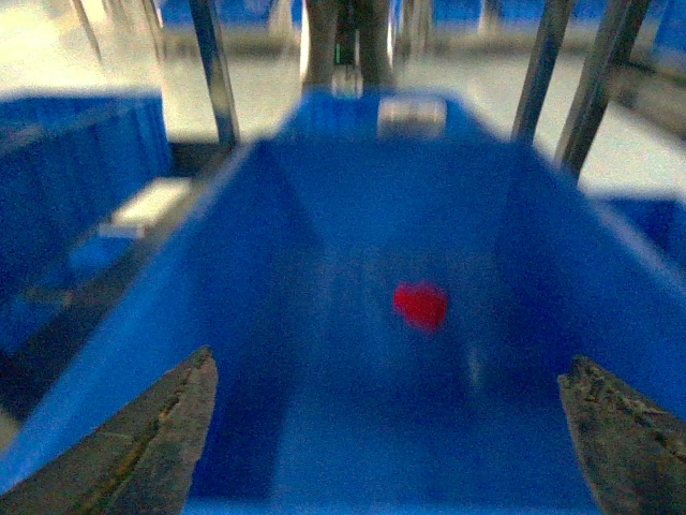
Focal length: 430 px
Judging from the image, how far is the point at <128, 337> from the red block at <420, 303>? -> 0.320 meters.
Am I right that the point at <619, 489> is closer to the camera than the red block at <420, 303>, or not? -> Yes.
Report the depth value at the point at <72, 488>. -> 0.060 meters.
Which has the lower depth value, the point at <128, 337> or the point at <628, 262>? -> The point at <128, 337>.
